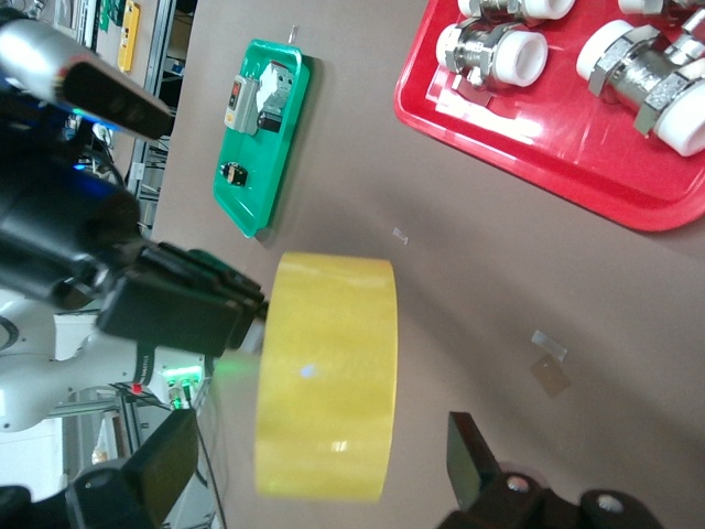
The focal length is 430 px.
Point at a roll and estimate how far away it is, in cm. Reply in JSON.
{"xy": [326, 369], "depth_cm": 14.5}
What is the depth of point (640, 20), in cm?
30.5
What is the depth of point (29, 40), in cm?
18.0
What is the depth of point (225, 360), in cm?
90.0
